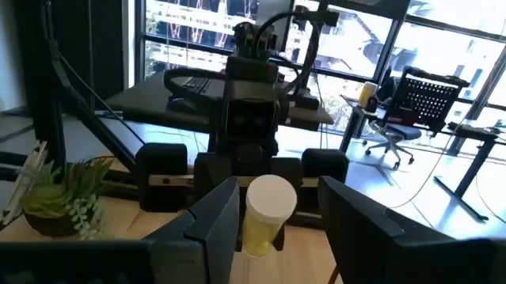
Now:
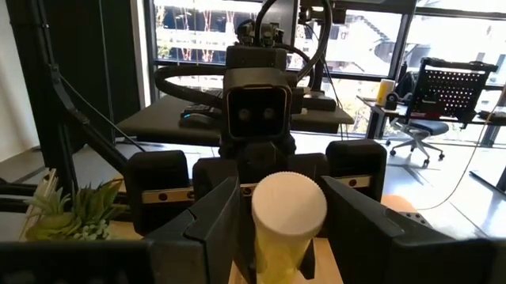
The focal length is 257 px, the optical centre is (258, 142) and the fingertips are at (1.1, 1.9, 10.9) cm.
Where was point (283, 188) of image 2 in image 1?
[269, 188]
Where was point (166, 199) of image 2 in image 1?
[169, 183]
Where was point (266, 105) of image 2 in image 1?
[258, 114]
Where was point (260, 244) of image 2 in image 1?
[247, 224]
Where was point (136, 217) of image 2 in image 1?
[142, 196]
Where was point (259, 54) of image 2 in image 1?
[255, 67]
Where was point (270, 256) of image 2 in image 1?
[253, 233]
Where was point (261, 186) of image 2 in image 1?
[253, 187]
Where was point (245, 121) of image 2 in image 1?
[239, 124]
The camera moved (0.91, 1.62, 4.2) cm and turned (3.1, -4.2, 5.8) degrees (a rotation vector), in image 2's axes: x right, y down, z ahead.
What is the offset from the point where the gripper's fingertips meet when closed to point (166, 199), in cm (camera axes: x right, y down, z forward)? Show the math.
Match in image 1: (169, 183)
Lens distortion: small
Corrected for the turn = (169, 183) rotated by (-3.1, 4.2, -5.8) degrees = (194, 204)
Shift in x = 194 - 166 = 28 px
Pixels from centre = 194 - 258 = -64 px
Depth = (focal length * move right - pixels from centre * move ahead) / shift = (257 * 0.91 - (-64) * 4.2) / 28 = (233.87 - (-268.8)) / 28 = 502.67 / 28 = 18.0 cm
Right of the camera = (x - centre x) * depth / focal length = (166 - 258) * 18.0 / 257 = -6.4 cm
Down from the camera = (y - centre y) * depth / focal length = (199 - 142) * 18.0 / 257 = 4.0 cm
Offset = (right, down, depth) - fingertips = (-6.4, 4.0, 18.0) - (1.1, 1.9, 10.9) = (-7.5, 2.1, 7.1) cm
Between the fingers? no
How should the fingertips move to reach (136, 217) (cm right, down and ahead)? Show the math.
Match in image 1: (142, 196)
Lens distortion: small
Corrected for the turn = (142, 196) rotated by (-3.1, 4.2, -5.8) degrees = (169, 219)
Shift in x = 169 - 136 = 33 px
Pixels from centre = 169 - 258 = -89 px
Depth = (focal length * move right - pixels from centre * move ahead) / shift = (257 * 0.91 - (-89) * 4.2) / 33 = (233.87 - (-373.8)) / 33 = 607.67 / 33 = 18.4 cm
Right of the camera = (x - centre x) * depth / focal length = (136 - 258) * 18.4 / 257 = -8.7 cm
Down from the camera = (y - centre y) * depth / focal length = (217 - 142) * 18.4 / 257 = 5.4 cm
Offset = (right, down, depth) - fingertips = (-8.7, 5.4, 18.4) - (1.1, 1.9, 10.9) = (-9.8, 3.5, 7.5) cm
Between the fingers? no
